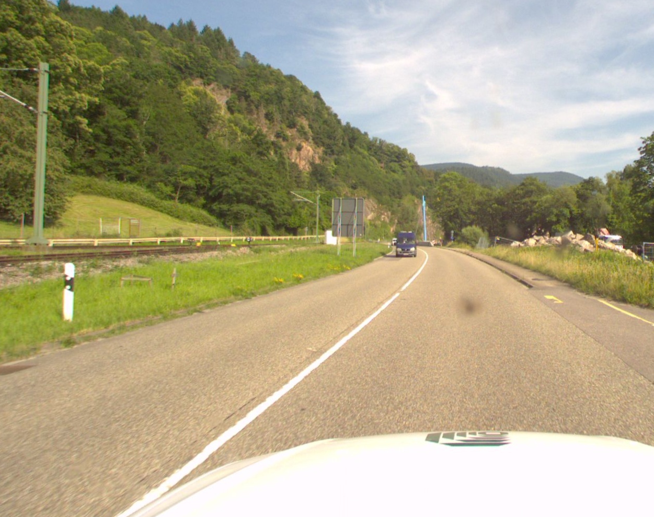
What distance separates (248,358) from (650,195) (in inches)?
2221

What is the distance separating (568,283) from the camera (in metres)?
15.4

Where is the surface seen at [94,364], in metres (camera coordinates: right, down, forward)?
(-2.93, 1.37, 7.88)

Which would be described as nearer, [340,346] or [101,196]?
[340,346]

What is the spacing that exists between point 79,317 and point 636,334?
9.86 metres

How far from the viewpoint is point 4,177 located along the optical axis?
49.0 meters

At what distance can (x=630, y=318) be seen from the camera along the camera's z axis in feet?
30.1

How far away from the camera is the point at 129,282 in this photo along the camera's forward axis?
649 inches

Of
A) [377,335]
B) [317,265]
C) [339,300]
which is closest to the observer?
[377,335]

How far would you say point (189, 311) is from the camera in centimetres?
1283

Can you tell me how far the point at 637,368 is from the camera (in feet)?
17.3

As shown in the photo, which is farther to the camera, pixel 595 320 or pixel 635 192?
pixel 635 192

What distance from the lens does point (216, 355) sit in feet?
26.1

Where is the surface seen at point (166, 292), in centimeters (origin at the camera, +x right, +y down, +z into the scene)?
(-402, 87, 1522)

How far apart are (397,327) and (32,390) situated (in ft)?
16.7

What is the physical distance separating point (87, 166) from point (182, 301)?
261 ft

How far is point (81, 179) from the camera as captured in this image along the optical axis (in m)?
80.8

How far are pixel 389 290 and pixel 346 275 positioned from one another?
8.53 metres

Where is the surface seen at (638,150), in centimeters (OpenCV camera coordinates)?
(3641, -1257, 5240)

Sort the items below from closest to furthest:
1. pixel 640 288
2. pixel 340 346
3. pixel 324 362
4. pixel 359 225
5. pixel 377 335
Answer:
pixel 324 362, pixel 340 346, pixel 377 335, pixel 640 288, pixel 359 225

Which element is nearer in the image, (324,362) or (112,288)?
(324,362)

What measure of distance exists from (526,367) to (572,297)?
7927 millimetres

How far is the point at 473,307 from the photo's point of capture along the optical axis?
37.3 ft
